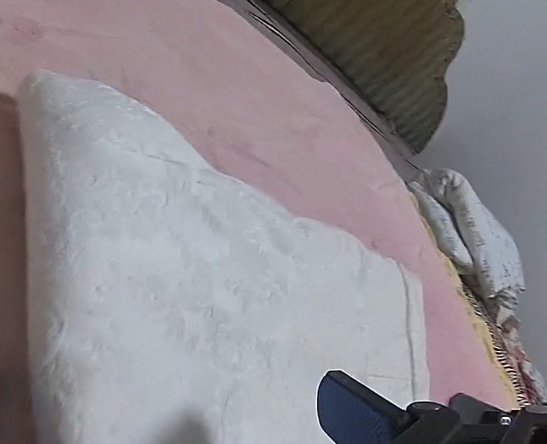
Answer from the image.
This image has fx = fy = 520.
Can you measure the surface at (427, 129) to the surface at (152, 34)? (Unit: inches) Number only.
86.8
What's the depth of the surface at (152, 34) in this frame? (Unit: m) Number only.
0.420
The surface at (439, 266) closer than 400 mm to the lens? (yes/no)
no
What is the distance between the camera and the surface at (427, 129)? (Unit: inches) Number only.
95.8
